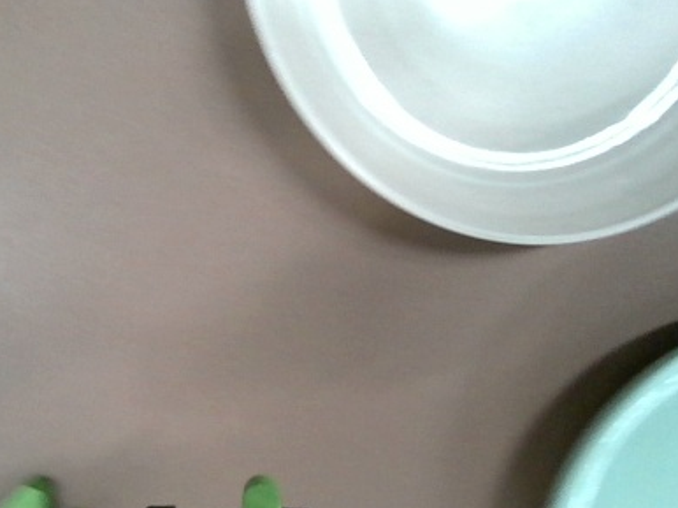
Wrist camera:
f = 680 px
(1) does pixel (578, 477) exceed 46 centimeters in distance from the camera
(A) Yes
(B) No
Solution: B
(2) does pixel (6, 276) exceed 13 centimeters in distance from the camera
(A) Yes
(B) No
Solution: A
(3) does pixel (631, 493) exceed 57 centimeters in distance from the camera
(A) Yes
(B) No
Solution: B
